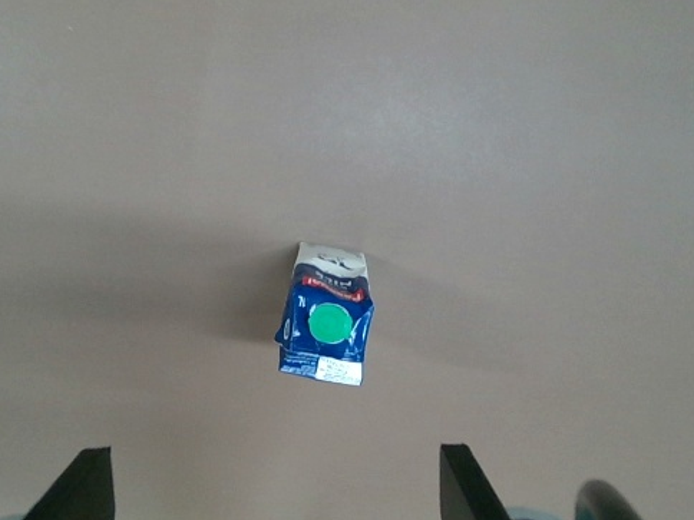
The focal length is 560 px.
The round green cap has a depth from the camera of 44.2 centimeters.
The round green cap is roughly 3.4 centimeters across.
